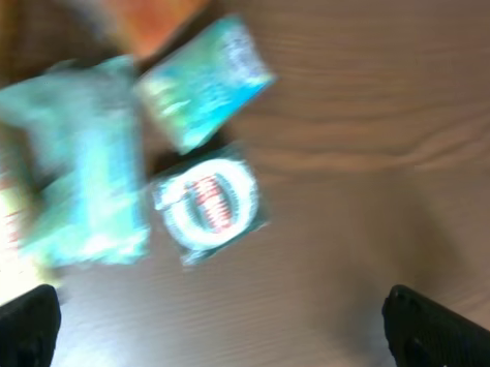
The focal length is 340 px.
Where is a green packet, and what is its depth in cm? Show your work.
Position in the image: (210, 78)
Edges: (182, 48), (231, 115)
Span in the image = sqrt((231 - 182)^2 + (115 - 48)^2) = 83 px
Physical span: about 4.9 cm
Distance from the camera = focal length * physical span / span in the image = 340 * 4.9 / 83 = 20.1 cm
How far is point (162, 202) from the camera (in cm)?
20.8
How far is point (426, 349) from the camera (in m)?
0.077
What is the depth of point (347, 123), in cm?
28.6
